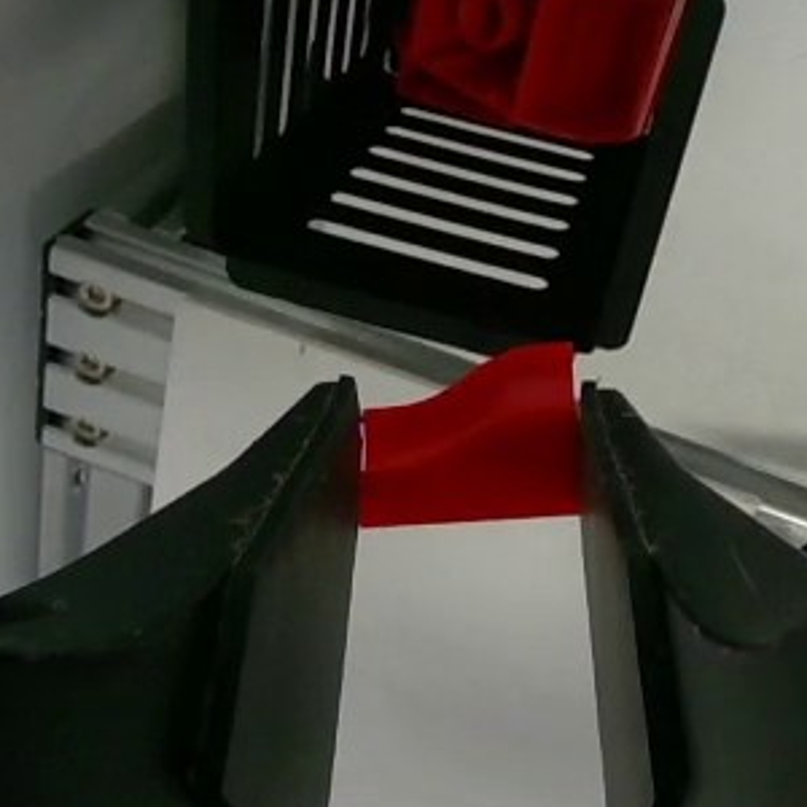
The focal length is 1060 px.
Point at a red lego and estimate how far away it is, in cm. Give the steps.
Pixel: (472, 453)
Endpoints: (463, 378), (471, 523)
Apparent size = √((471 − 463)² + (523 − 378)²) = 145 px
Physical size ≈ 2.1 cm
Depth = focal length × physical size / apparent size = 1060 × 2.1 / 145 = 15.4 cm
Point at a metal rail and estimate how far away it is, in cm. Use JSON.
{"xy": [106, 359], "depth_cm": 35.7}
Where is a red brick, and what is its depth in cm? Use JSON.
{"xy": [536, 41], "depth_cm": 20.3}
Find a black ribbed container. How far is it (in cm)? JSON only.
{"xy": [254, 36], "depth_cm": 19.1}
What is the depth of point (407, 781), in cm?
43.5
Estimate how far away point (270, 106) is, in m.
0.208
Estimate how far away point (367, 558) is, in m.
0.373
